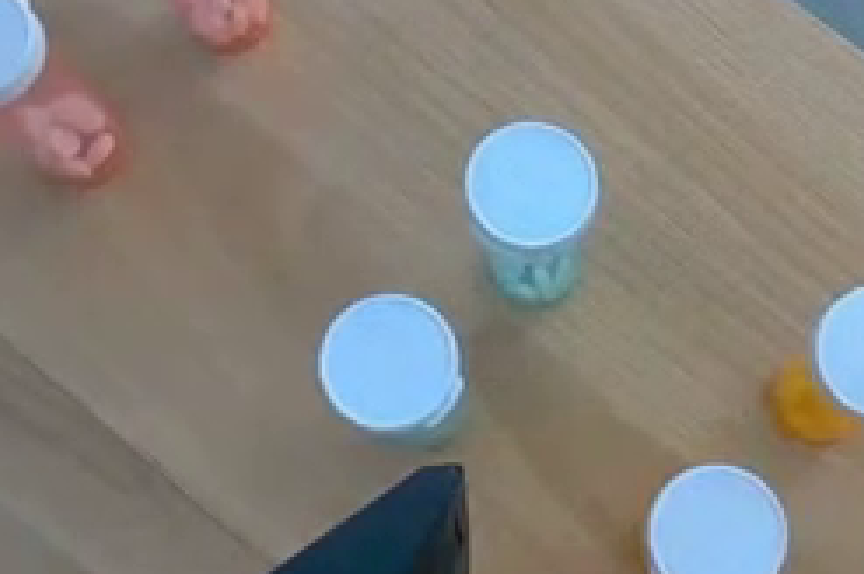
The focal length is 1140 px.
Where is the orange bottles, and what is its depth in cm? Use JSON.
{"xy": [715, 533], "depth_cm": 21.3}
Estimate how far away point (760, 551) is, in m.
0.213
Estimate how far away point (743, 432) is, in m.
0.278
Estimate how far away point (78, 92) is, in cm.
28.4
